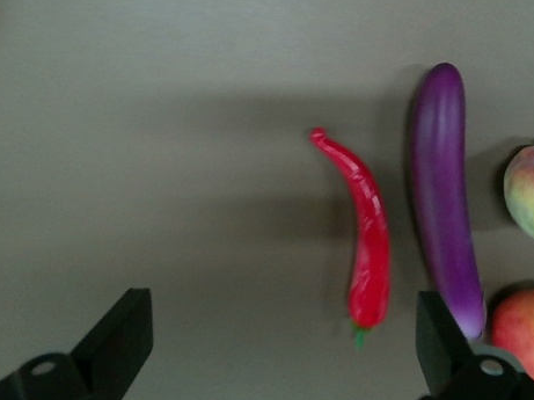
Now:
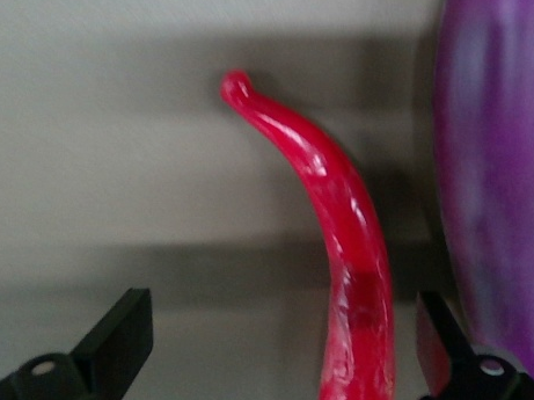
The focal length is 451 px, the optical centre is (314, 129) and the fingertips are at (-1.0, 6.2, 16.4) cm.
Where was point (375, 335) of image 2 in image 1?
[381, 258]
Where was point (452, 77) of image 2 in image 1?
[418, 136]
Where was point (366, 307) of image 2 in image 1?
[377, 245]
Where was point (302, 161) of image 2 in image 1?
[348, 171]
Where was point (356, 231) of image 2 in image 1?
[371, 207]
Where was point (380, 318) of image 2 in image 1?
[383, 250]
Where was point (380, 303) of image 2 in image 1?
[383, 242]
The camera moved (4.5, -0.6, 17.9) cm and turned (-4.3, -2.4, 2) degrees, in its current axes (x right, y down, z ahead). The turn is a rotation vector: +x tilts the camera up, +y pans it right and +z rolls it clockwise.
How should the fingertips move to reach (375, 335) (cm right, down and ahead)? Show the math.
Same point in image 1: (381, 258)
Lens distortion: small
Corrected for the turn = (381, 258) rotated by (4.3, 2.4, -2) degrees = (403, 220)
Parallax in y = 220 - 335 = -115 px
Pixels from centre = 220 - 129 = 91 px
Depth = (focal length * move down - pixels from centre * move ahead) / parallax = (451 * (-0.6) - 91 * 17.9) / (-115) = (-270.6 - 1628.9) / (-115) = -1899.5 / (-115) = 16.5 cm
Right of the camera = (x - centre x) * depth / focal length = (375 - 314) * 16.5 / 451 = 2.2 cm
Down from the camera = (y - centre y) * depth / focal length = (335 - 129) * 16.5 / 451 = 7.5 cm
Offset = (right, down, depth) - fingertips = (2.2, 7.5, 16.5) - (-1.0, 6.2, 16.4) = (3.2, 1.3, 0.1) cm
Between the fingers? maybe
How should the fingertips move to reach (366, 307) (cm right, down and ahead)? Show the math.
Same point in image 1: (377, 245)
Lens distortion: small
Corrected for the turn = (377, 245) rotated by (4.3, 2.4, -2) degrees = (399, 208)
Parallax in y = 208 - 307 = -99 px
Pixels from centre = 208 - 129 = 79 px
Depth = (focal length * move down - pixels from centre * move ahead) / parallax = (451 * (-0.6) - 79 * 17.9) / (-99) = (-270.6 - 1414.1) / (-99) = -1684.7 / (-99) = 17.0 cm
Right of the camera = (x - centre x) * depth / focal length = (366 - 314) * 17.0 / 451 = 2.0 cm
Down from the camera = (y - centre y) * depth / focal length = (307 - 129) * 17.0 / 451 = 6.7 cm
Offset = (right, down, depth) - fingertips = (2.0, 6.7, 17.0) - (-1.0, 6.2, 16.4) = (3.0, 0.5, 0.6) cm
Between the fingers? maybe
